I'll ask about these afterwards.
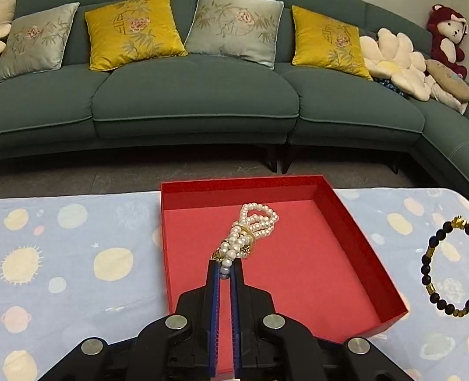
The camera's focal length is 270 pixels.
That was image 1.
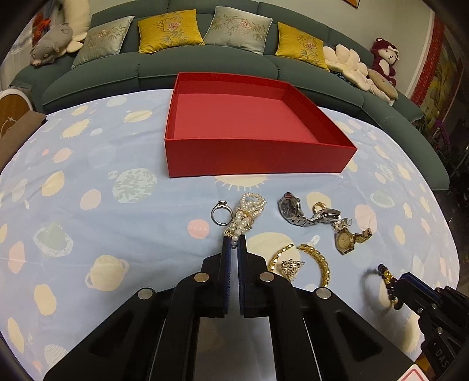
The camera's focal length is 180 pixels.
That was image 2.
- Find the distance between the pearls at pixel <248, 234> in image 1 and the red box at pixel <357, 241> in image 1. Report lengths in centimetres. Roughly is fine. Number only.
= 24
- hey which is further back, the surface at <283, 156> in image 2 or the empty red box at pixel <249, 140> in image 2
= surface at <283, 156> in image 2
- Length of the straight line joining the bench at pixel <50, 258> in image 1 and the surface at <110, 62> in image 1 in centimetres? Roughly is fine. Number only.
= 94
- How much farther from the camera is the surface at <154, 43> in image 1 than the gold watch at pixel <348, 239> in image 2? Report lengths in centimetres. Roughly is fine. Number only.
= 83
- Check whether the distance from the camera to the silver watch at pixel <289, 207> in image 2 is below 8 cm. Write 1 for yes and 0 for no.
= 0
